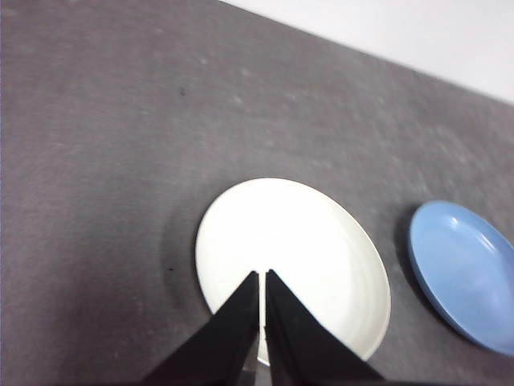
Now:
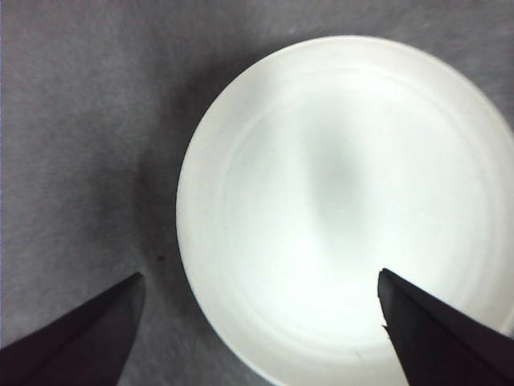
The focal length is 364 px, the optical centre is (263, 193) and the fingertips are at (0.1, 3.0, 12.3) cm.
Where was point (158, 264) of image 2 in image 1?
[168, 272]
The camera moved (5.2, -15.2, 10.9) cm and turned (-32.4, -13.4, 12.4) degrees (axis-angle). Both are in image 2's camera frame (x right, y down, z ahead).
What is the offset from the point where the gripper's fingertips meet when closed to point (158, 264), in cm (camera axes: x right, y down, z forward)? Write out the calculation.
Match in image 1: (168, 272)
Lens distortion: small
Corrected for the turn = (168, 272) rotated by (32.4, 13.4, -12.4) degrees = (251, 71)
Parallax in y = 71 − 264 = -193 px
Pixels from centre = 71 − 193 = -122 px
Depth = (focal length × move down − pixels from centre × move ahead) ÷ parallax = (364 × (-15.2) − (-122) × 10.9) ÷ (-193) = (-5532.8 − (-1329.8)) ÷ (-193) = -4203 ÷ (-193) = 21.8 cm
Right of the camera = (x − centre x) × depth ÷ focal length = (158 − 263) × 21.8 ÷ 364 = -6.3 cm
Down from the camera = (y − centre y) × depth ÷ focal length = (264 − 193) × 21.8 ÷ 364 = 4.3 cm
Offset = (right, down, depth) − fingertips = (-6.3, 4.3, 21.8) − (0.1, 3.0, 12.3) = (-6.4, 1.3, 9.5) cm
Is that point where the fingertips would close? no
